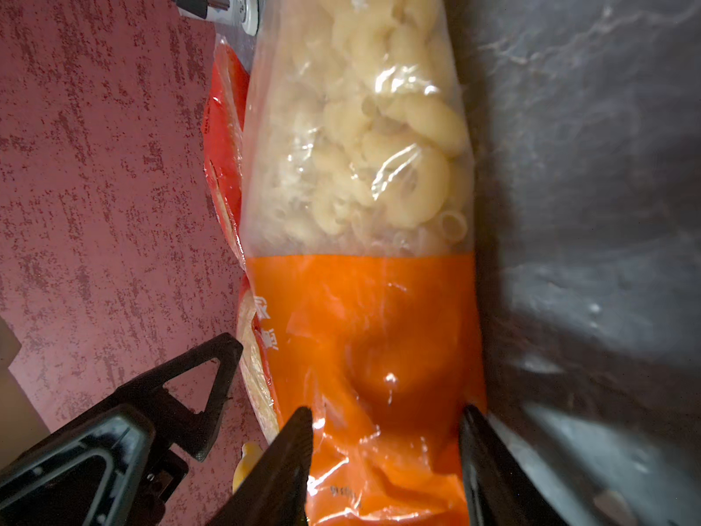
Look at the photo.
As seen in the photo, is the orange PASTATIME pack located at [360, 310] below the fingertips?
No.
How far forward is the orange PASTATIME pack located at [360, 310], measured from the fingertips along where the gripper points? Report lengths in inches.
Around 0.6 in forward.
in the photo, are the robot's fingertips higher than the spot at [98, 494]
Yes.
